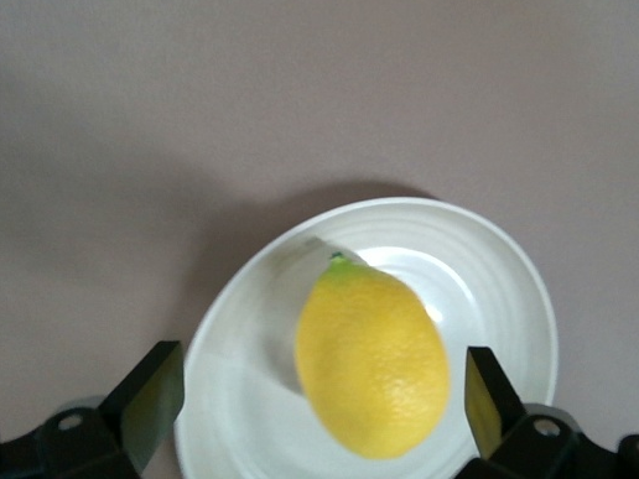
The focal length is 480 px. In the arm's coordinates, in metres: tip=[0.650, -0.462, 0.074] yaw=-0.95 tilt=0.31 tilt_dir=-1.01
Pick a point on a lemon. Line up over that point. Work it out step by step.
Lemon: at (369, 352)
Going straight down, the gripper lands at: (309, 338)
Offset right in the image ~ 0.019 m
Offset up in the image ~ 0.000 m
Image right, in the arm's axes = (cos(yaw), sin(yaw)) = (cos(-0.95), sin(-0.95)) = (0.582, -0.813)
Image up, in the arm's axes = (-sin(yaw), cos(yaw)) = (0.813, 0.582)
Move = offset right * image right + offset up * image up = 0.019 * (0.582, -0.813) + 0.000 * (0.813, 0.582) = (0.011, -0.015) m
Target = tip + move = (0.650, -0.462) + (0.011, -0.015) = (0.661, -0.477) m
Distance to move = sqrt(0.011**2 + (-0.015)**2) = 0.019 m
Lined up already (within 0.02 m)? 0.019 < 0.02, so yes
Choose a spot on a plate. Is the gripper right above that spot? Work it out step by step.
Plate: at (248, 423)
Going straight down, the gripper lands at: (309, 338)
Offset right in the image ~ -0.022 m
Offset up in the image ~ -0.055 m
Image right, in the arm's axes = (cos(yaw), sin(yaw)) = (cos(-0.95), sin(-0.95)) = (0.582, -0.813)
Image up, in the arm's axes = (-sin(yaw), cos(yaw)) = (0.813, 0.582)
Move = offset right * image right + offset up * image up = -0.022 * (0.582, -0.813) + (-0.055) * (0.813, 0.582) = (-0.058, -0.014) m
Target = tip + move = (0.650, -0.462) + (-0.058, -0.014) = (0.592, -0.476) m
Distance to move = sqrt((-0.058)**2 + (-0.014)**2) = 0.060 m
Lined up (within 0.02 m)? 0.060 >= 0.02, so no
